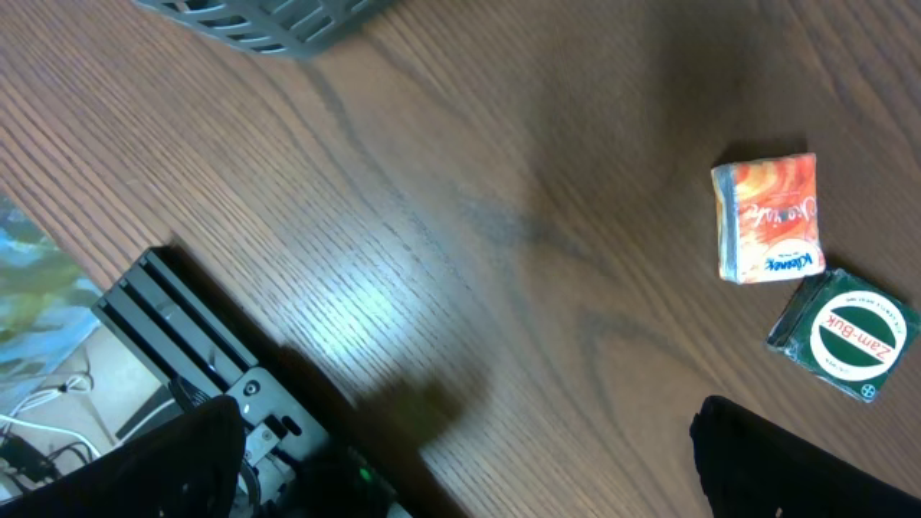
> The gripper needs to line up with the orange packet at pixel (766, 187); what side-to-side move does that take in cm? Answer in JSON. Positive means right.
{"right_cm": 17.7}
> What distance is the green box at pixel (845, 330) from the camera at in cm? Answer in JSON.
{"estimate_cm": 28.2}
> Determine if the end effector, advanced 8 centimetres along its pointing direction, would still be short of the orange packet at pixel (766, 187). Answer in JSON.
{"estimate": true}
> how far left-right is the green box at pixel (845, 330) relative to the hand
In cm, please. Answer in JSON. Use signs: + is right.
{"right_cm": 23.3}
